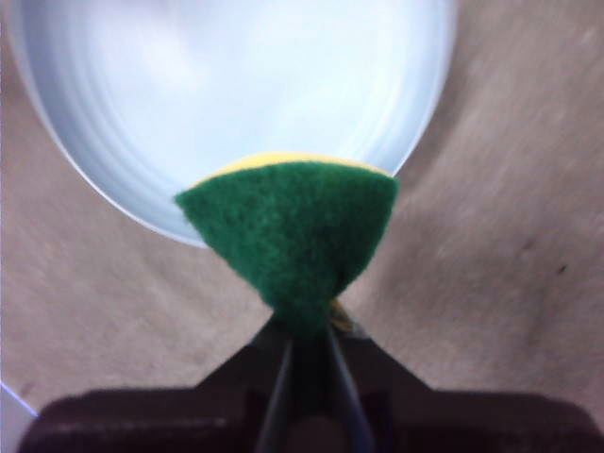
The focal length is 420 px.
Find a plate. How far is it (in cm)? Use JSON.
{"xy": [227, 84], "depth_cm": 28.9}
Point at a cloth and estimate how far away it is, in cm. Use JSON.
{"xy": [293, 231], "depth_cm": 10.3}
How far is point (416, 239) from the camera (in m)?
0.268
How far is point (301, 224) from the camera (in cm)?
10.4
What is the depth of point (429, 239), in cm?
26.8
